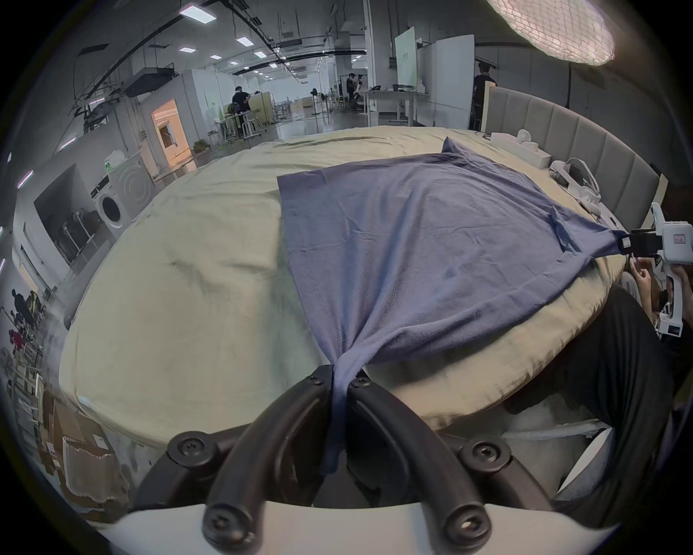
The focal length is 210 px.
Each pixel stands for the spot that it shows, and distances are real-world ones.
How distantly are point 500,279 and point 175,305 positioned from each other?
1.388 ft

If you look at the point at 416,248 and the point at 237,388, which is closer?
the point at 237,388

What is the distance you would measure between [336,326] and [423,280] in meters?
0.105

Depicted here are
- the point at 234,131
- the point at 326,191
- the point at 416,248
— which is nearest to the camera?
the point at 416,248

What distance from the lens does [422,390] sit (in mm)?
142

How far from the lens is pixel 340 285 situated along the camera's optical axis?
0.695 feet

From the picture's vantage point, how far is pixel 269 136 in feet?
12.106

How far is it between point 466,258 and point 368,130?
2.854 ft

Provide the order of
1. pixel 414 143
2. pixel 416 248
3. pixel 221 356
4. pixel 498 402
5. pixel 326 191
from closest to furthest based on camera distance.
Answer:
pixel 498 402 < pixel 221 356 < pixel 416 248 < pixel 326 191 < pixel 414 143

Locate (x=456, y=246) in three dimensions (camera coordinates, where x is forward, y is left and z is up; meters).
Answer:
(0.244, -0.144, 0.042)

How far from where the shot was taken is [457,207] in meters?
0.306

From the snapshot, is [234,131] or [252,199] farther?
[234,131]

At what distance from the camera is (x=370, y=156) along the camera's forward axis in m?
0.499

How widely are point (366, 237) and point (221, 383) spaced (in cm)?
23.6

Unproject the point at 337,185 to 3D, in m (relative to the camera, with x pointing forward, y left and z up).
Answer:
(0.376, 0.019, 0.181)

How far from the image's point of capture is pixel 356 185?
1.212 feet

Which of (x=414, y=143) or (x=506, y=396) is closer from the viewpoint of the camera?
(x=506, y=396)

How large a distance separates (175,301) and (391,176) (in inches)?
17.75

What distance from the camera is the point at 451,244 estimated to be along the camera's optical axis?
0.246 m

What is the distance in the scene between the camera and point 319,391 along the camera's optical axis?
8.0cm

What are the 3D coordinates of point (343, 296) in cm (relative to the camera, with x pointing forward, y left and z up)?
(20.1, 0.4, -1.8)

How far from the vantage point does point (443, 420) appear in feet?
0.405

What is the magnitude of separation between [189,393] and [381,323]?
207 millimetres
